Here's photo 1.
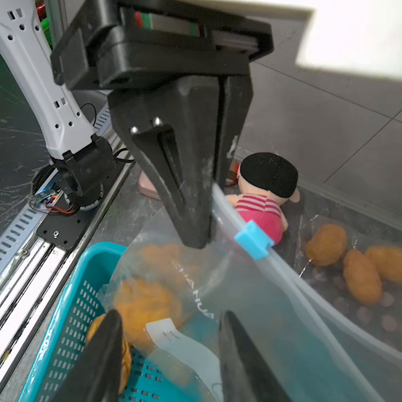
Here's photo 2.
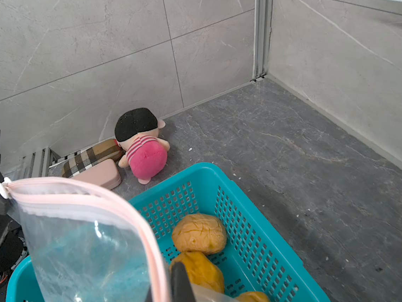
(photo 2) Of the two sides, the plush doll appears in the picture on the left.
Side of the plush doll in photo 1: right.
